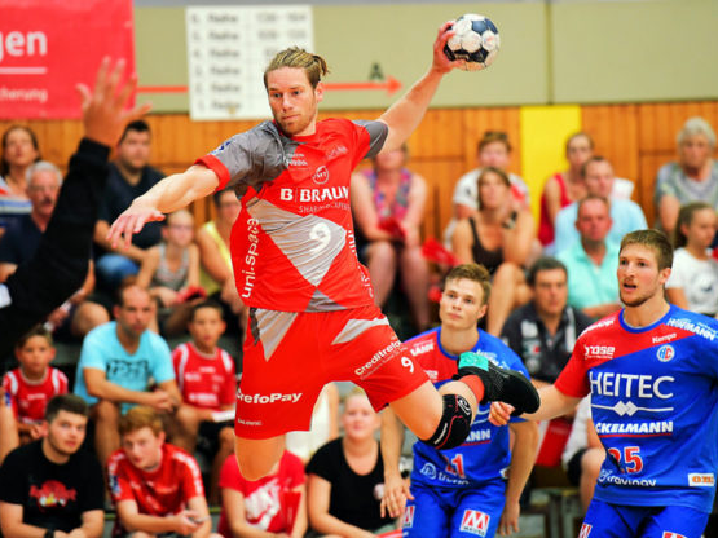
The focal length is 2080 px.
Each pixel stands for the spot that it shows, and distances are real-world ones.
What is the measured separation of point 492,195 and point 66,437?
5.35m

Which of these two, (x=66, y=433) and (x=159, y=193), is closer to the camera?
(x=159, y=193)

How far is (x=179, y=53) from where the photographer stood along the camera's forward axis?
2154cm

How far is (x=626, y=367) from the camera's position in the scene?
436 inches

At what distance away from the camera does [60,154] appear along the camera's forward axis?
843 inches

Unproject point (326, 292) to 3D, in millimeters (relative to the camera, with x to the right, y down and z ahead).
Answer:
(-152, 113, 9788)

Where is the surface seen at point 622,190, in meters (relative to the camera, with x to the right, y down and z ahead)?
(2.62, -0.78, 20.67)

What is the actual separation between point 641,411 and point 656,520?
0.62 metres

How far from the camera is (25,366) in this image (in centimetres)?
1599

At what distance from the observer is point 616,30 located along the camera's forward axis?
22.7 m

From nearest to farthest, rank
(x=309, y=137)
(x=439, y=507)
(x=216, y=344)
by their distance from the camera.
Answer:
(x=309, y=137) < (x=439, y=507) < (x=216, y=344)

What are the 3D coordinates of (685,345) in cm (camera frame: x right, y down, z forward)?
(171, 40, 1088)

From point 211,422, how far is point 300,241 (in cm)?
664

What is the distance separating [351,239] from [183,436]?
20.9 ft

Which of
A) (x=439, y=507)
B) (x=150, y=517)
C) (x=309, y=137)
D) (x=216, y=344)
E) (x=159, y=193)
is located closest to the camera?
(x=159, y=193)

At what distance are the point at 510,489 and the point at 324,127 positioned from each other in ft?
10.0

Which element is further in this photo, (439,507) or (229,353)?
(229,353)

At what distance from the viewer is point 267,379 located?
9.97 m

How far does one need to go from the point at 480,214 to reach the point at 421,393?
8903mm

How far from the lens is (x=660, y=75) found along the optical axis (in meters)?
22.9

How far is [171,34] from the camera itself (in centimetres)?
2154

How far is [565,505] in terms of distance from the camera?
1598cm

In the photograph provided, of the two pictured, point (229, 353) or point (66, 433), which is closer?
point (66, 433)
